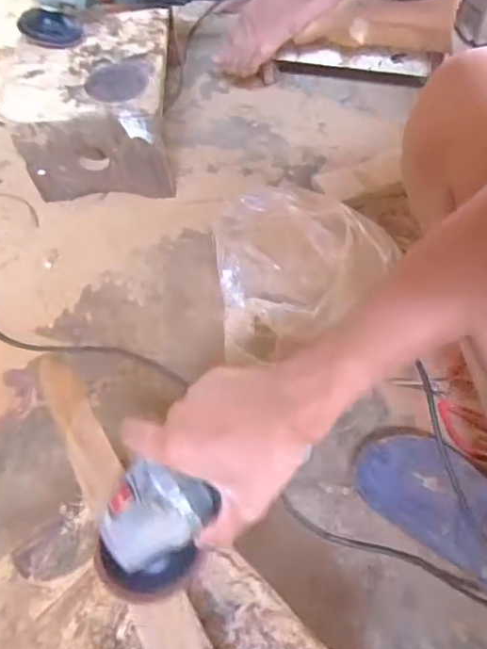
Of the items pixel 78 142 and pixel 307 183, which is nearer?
pixel 78 142

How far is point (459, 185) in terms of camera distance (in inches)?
16.66

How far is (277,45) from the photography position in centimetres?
94.6

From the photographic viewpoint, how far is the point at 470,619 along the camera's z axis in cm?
61.9

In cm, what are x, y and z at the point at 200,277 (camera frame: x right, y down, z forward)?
(-6.8, -7.6, 87.2)

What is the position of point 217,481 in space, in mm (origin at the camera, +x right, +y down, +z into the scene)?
(-18, 112, 403)

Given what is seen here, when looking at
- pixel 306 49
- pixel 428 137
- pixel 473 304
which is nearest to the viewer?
pixel 473 304

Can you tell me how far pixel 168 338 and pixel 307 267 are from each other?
23.3 cm

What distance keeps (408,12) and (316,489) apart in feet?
2.58

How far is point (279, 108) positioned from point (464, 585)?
855 mm

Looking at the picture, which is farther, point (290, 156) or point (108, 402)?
point (290, 156)

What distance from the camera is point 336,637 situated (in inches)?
23.87

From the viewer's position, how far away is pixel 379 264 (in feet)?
2.65

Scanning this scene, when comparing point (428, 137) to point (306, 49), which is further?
point (306, 49)

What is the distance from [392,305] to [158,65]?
654 millimetres

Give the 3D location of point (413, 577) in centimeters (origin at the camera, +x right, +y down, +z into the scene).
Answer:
(19.6, 29.1, 63.9)

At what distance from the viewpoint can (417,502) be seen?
2.026 ft

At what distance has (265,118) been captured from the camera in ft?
3.41

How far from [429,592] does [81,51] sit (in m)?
0.89

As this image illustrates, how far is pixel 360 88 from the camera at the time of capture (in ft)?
3.51

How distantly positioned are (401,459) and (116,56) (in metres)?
0.72

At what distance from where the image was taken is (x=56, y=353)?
31.86 inches

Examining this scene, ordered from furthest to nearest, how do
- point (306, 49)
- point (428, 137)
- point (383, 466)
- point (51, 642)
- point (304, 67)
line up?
point (304, 67), point (306, 49), point (383, 466), point (51, 642), point (428, 137)
